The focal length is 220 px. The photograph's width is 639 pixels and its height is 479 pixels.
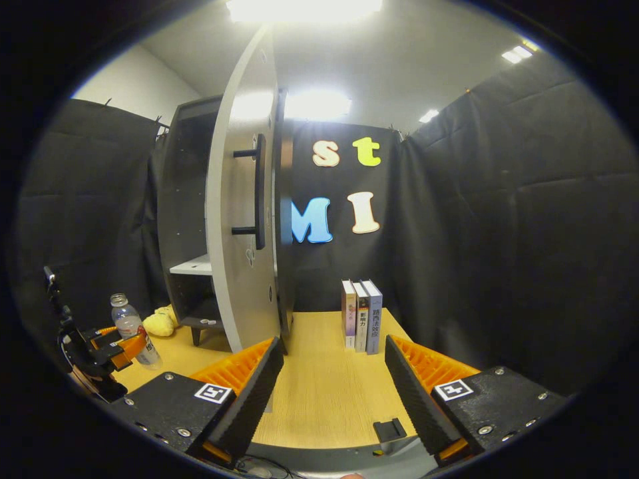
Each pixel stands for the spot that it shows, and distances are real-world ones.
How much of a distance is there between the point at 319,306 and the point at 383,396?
802 mm

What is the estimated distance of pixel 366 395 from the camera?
0.392 m

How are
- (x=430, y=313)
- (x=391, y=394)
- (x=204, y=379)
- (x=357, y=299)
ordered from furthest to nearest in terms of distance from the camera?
1. (x=430, y=313)
2. (x=357, y=299)
3. (x=391, y=394)
4. (x=204, y=379)

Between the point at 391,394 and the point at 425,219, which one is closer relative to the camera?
the point at 391,394

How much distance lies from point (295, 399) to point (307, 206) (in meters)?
1.063

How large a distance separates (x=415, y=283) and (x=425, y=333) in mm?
331

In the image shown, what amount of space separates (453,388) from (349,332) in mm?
635

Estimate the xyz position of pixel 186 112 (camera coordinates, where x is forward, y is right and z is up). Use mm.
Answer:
(448, -418, 444)

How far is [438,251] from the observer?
0.996 metres

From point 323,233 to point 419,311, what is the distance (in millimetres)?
745

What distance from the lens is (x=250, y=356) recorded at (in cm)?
11.1

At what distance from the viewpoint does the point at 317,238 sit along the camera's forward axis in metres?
1.202

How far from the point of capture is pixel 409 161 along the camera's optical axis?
48.14 inches

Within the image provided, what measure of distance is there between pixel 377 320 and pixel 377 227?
0.751 m

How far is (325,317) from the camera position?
2.873 feet

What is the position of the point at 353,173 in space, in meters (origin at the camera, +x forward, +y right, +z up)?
(1.250, 0.204, 0.461)

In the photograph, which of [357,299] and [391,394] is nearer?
[391,394]

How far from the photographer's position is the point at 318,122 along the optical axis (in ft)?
4.162

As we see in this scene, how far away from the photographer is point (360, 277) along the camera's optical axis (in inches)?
46.72

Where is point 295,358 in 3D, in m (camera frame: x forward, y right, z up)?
(0.590, -0.083, -0.439)

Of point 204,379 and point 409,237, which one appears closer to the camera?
point 204,379

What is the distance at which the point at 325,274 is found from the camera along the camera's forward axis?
3.877 feet

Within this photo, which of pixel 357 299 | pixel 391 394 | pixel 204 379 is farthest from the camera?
pixel 357 299
